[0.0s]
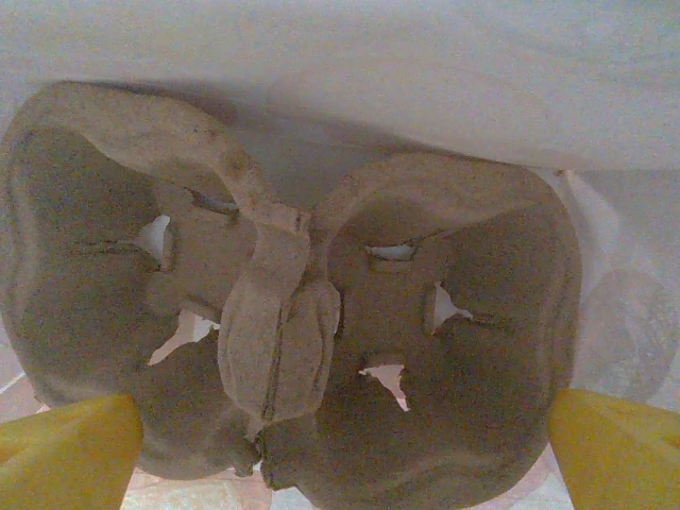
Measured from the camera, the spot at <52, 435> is 71 mm away.
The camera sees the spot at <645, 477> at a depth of 66 mm.
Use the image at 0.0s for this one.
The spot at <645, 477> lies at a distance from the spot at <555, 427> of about 27 mm.
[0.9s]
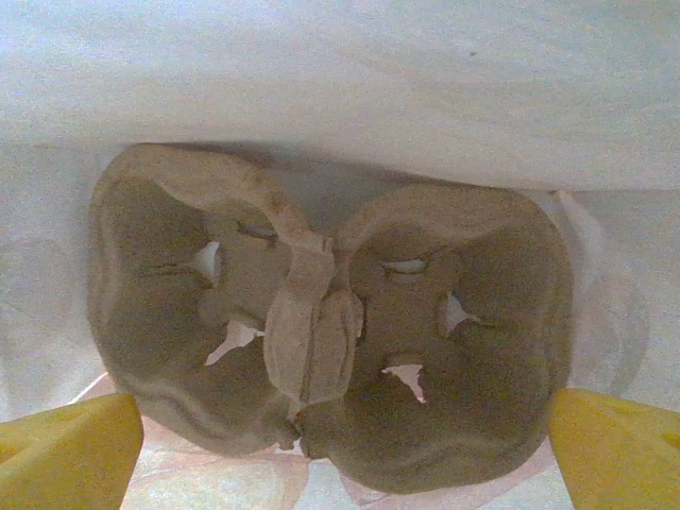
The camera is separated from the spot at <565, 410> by 88 mm.
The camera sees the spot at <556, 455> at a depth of 93 mm.
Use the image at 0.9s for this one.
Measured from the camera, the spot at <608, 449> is 75 mm away.
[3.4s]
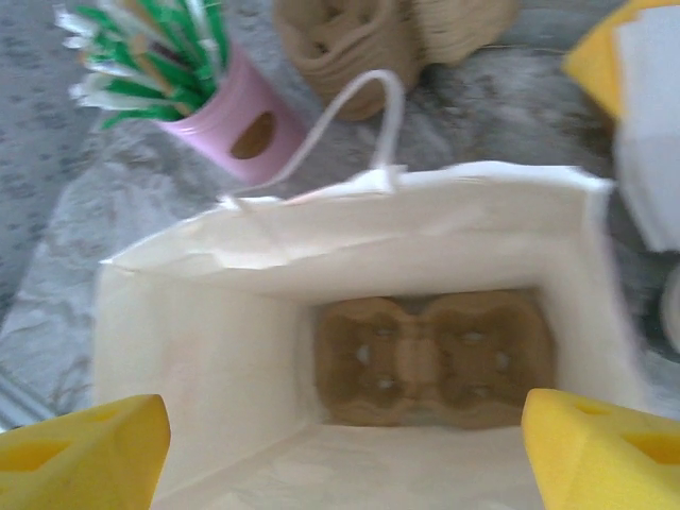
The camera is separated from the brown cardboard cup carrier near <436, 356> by 346 mm.
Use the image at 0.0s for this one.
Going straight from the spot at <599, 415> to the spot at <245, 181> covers 89 mm.
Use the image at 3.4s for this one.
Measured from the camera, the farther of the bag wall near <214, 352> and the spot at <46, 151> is the spot at <46, 151>.
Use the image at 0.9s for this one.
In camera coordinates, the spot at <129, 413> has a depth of 90 mm.
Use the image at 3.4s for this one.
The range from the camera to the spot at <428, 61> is 411 mm.
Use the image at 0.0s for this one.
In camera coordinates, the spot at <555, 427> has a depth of 93 mm.
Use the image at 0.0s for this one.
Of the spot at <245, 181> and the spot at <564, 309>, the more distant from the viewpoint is the spot at <564, 309>.
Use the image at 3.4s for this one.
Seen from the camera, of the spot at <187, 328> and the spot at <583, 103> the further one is the spot at <583, 103>.
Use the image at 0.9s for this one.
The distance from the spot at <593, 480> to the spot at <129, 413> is 96 mm.
